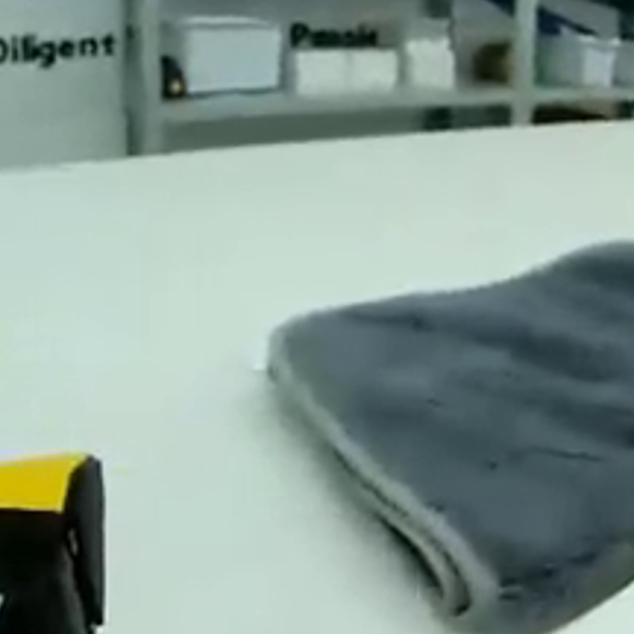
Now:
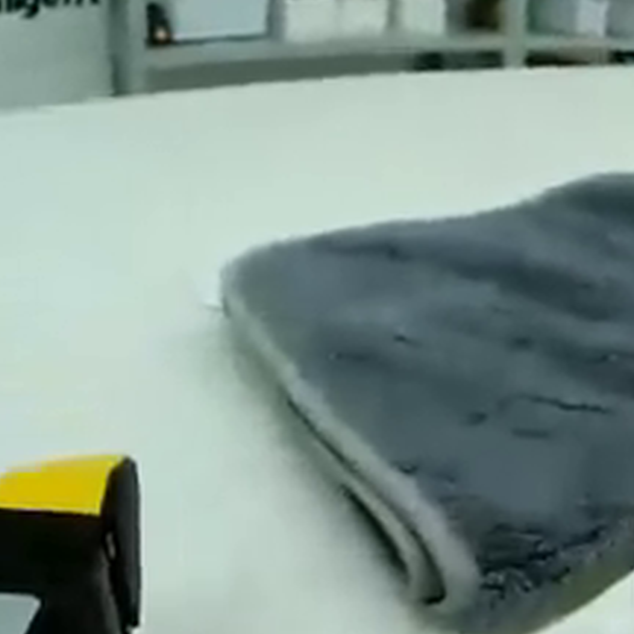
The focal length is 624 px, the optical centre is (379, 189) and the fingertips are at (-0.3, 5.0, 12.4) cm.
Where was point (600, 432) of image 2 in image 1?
[596, 477]
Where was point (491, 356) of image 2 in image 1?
[504, 414]
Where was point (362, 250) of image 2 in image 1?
[390, 321]
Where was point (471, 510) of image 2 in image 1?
[490, 540]
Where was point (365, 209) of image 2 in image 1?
[388, 281]
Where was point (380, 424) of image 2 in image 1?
[414, 470]
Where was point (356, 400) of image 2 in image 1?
[393, 451]
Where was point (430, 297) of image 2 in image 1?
[451, 363]
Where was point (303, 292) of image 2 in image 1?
[341, 358]
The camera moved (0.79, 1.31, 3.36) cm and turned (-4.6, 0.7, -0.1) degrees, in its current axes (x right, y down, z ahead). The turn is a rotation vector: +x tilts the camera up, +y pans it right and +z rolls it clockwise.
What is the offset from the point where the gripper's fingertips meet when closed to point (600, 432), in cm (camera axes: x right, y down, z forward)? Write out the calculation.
Same point in image 1: (596, 477)
Lens distortion: too large to triangulate
Estimated depth ≈ 14.6 cm
Right of the camera ≈ 5.7 cm
Down from the camera ≈ 6.3 cm
Offset = (right, down, depth) - fingertips = (5.7, 6.3, 14.6) - (-0.3, 5.0, 12.4) = (6.0, 1.3, 2.2) cm
Between the fingers? no
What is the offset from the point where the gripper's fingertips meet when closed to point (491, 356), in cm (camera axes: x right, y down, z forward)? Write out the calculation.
Same point in image 1: (504, 414)
Lens distortion: too large to triangulate
Estimated depth ≈ 18.1 cm
Right of the camera ≈ 3.4 cm
Down from the camera ≈ 5.0 cm
Offset = (right, down, depth) - fingertips = (3.4, 5.0, 18.1) - (-0.3, 5.0, 12.4) = (3.7, 0.0, 5.7) cm
Between the fingers? no
